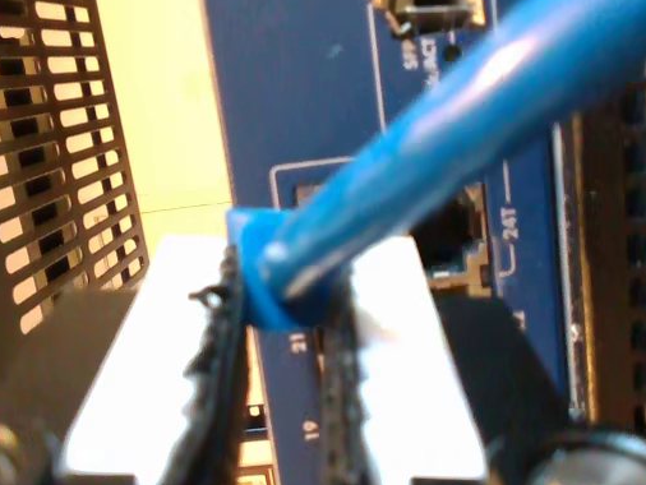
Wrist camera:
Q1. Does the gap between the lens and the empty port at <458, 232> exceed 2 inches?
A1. Yes.

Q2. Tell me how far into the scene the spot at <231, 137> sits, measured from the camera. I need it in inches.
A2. The depth is 4.2 inches.

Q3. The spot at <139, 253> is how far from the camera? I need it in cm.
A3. Around 52.1 centimetres.

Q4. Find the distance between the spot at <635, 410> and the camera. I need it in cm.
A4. The spot at <635, 410> sits about 10.1 centimetres away.

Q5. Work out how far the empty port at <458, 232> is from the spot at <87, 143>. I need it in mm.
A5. Looks like 384 millimetres.

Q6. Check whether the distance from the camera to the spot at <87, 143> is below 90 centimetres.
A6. Yes.

